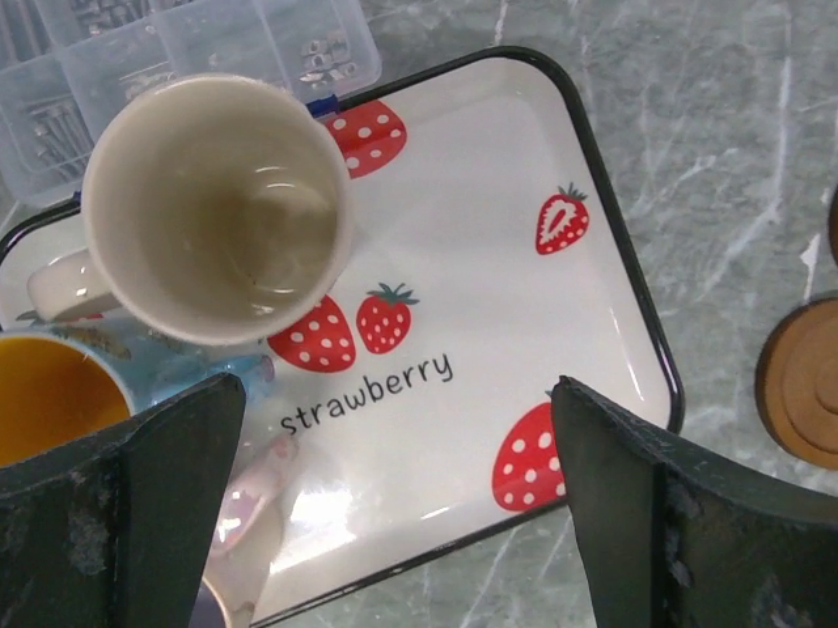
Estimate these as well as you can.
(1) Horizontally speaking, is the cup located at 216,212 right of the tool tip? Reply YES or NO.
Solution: NO.
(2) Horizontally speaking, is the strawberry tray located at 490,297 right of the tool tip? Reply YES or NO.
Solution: YES.
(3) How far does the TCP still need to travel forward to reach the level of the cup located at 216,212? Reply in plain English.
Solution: 5.5 inches more.
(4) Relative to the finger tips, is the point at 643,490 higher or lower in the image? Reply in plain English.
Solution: The point at 643,490 is lower in the image.
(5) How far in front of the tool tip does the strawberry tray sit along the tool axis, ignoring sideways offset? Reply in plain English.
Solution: Roughly 5.7 inches ahead of the tips.
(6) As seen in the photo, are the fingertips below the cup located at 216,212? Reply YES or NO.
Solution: YES.
